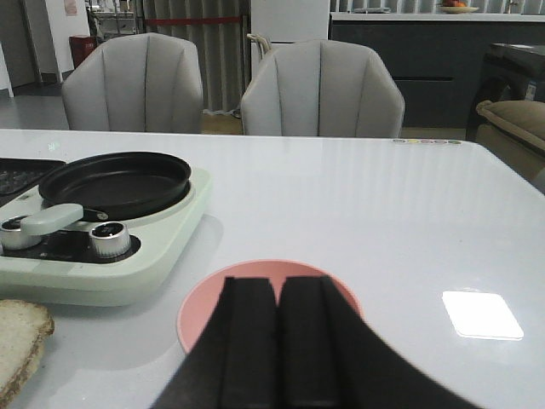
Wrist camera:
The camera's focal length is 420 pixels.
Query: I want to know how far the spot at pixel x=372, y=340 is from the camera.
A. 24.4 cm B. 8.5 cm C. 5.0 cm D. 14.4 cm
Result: B
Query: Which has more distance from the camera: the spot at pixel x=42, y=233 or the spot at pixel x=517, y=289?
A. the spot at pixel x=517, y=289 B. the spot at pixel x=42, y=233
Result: A
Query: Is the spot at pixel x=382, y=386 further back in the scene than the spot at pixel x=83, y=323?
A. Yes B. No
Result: B
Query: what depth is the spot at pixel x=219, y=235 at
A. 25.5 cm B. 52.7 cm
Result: B
